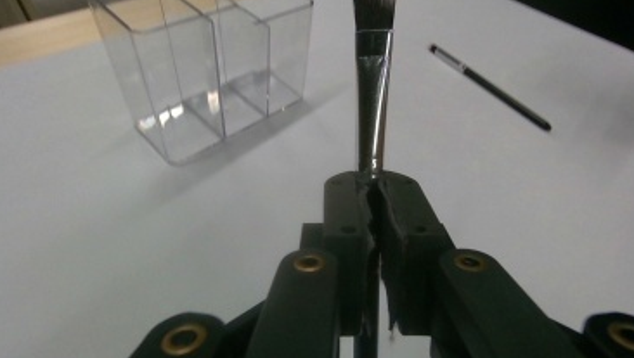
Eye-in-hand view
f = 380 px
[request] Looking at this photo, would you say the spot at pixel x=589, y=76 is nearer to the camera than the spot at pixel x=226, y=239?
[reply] No
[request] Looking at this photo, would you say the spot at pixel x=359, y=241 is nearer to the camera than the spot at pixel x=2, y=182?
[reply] Yes
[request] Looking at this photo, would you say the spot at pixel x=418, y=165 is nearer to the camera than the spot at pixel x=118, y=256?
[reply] No
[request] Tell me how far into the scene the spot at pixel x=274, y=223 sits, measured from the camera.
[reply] 244 mm
